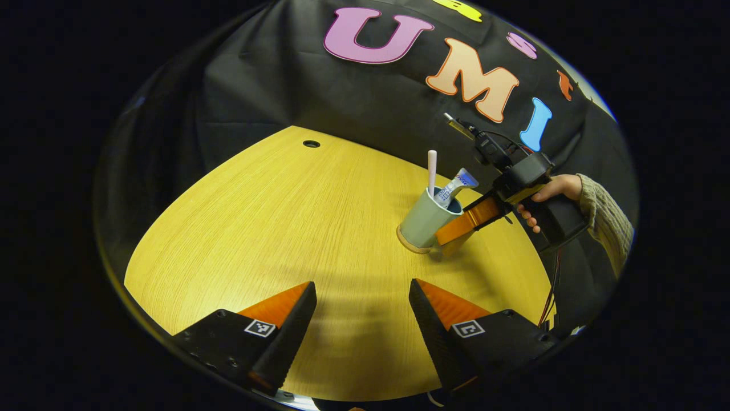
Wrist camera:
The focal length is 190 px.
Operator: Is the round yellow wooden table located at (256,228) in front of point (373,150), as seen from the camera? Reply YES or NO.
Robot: YES
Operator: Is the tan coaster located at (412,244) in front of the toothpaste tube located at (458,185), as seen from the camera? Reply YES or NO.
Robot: NO
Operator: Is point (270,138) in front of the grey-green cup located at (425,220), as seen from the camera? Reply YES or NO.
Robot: NO
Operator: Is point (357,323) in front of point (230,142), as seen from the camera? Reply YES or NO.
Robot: YES
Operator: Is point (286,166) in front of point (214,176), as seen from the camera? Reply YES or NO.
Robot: NO
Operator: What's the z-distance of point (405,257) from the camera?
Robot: 30.9 cm
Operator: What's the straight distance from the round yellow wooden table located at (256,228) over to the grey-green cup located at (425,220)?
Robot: 26.5 cm
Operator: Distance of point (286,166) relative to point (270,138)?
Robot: 17.6 cm
